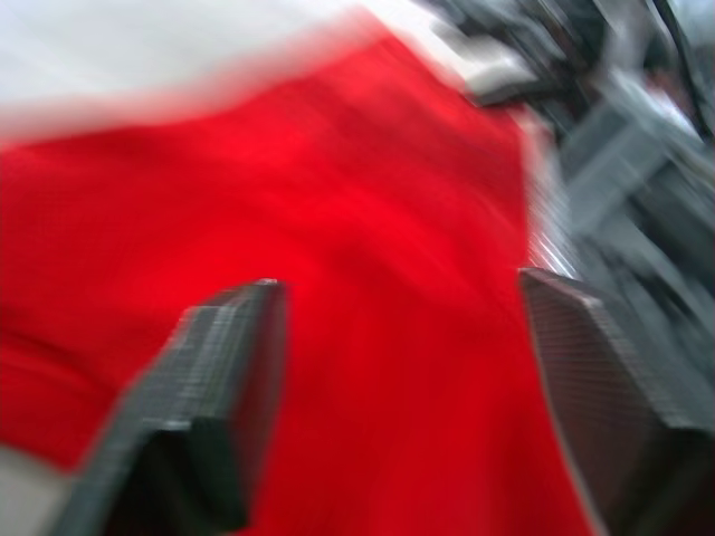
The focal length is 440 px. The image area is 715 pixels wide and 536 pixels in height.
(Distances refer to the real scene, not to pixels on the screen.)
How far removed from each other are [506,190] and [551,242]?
0.05 m

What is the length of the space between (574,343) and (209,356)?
0.06m

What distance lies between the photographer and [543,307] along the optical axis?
0.287 ft

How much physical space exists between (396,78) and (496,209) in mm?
155

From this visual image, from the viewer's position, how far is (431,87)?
379mm

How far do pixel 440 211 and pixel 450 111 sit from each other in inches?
6.00

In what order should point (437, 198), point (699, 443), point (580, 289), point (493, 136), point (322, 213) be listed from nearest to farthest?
point (699, 443) < point (580, 289) < point (322, 213) < point (437, 198) < point (493, 136)

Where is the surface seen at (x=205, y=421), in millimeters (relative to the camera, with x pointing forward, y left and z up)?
(55, 19, -20)

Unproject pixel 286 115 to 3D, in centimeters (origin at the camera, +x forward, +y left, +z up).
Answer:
(25.2, 4.0, 8.5)

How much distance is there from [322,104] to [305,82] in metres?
0.03

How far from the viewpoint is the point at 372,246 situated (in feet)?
0.66

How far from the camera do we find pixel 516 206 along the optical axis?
294 millimetres

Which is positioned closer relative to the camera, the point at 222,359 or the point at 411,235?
the point at 222,359

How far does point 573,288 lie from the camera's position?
3.07 inches

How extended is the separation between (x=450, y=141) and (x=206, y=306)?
0.28m

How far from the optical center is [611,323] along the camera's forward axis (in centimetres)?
6.6

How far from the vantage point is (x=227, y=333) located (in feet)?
0.22

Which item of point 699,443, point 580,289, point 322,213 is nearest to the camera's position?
point 699,443

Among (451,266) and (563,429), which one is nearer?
(563,429)

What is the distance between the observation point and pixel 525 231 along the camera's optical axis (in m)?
0.28

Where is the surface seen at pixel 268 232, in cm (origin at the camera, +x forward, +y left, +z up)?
(18.1, 3.6, 1.3)

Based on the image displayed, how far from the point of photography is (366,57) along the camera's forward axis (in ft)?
1.22

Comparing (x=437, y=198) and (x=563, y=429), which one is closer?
(x=563, y=429)
